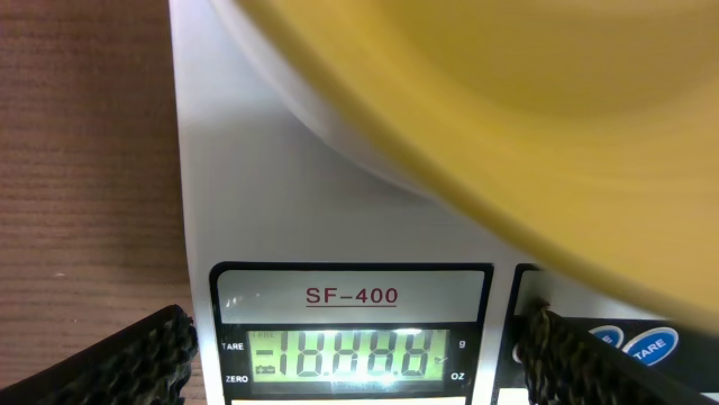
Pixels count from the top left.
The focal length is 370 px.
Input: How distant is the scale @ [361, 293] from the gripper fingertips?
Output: 0.014 m
